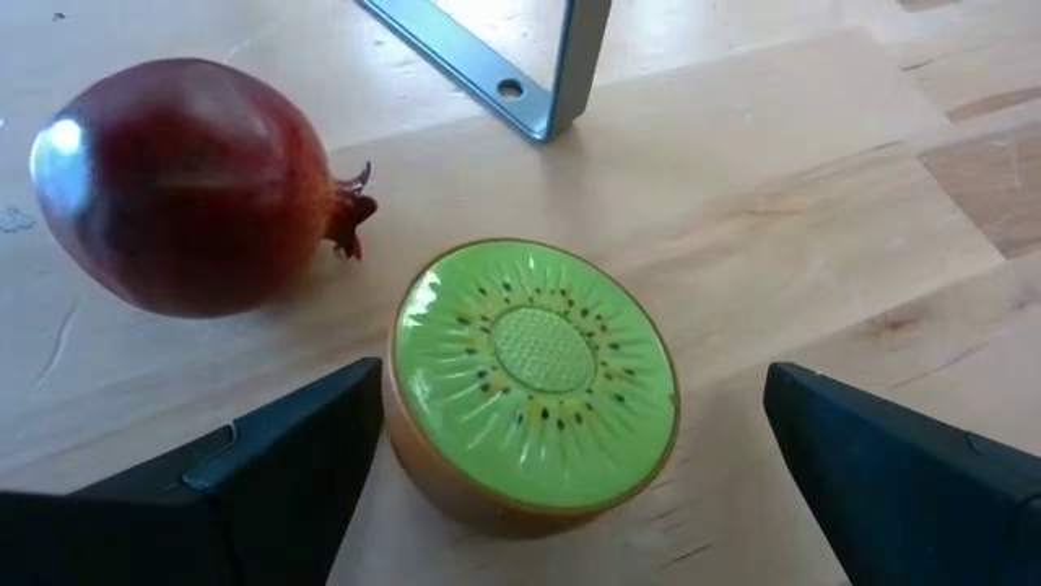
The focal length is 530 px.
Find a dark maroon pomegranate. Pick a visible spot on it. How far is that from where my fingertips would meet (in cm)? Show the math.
Where the fingertips would meet: at (572, 389), depth ≈ 11.0 cm
Dark maroon pomegranate: at (186, 184), depth ≈ 8.3 cm
Forward = object depth - fingertip depth = 8.3 - 11.0 = -2.7 cm
Right of the fingertips ≈ -6.4 cm
Down from the fingertips ≈ -3.7 cm
Distance = √(forward² + right² + down²) = √((-2.7)² + (-6.4)² + (-3.7)²) = 7.9 cm
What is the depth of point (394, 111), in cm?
14.2
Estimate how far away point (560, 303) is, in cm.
9.0
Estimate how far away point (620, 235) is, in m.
0.132
